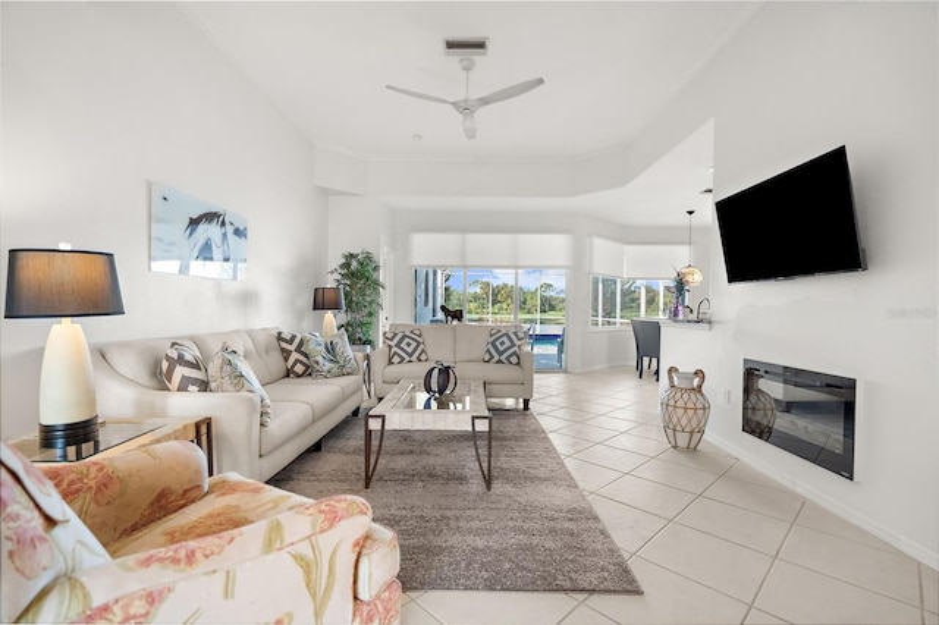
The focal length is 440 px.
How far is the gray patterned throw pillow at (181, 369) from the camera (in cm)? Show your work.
Endpoints: (183, 340), (183, 392)
Real span ≈ 28.7 cm
Span in pixels = 392 − 340 = 52 px
Distance = focal length × real span / span in pixels = 440 × 28.7 / 52 = 242.8 cm
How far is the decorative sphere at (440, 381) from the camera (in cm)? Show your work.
Endpoints: (439, 362), (439, 397)
Real span ≈ 25.1 cm
Span in pixels = 397 − 362 = 35 px
Distance = focal length × real span / span in pixels = 440 × 25.1 / 35 = 315.5 cm
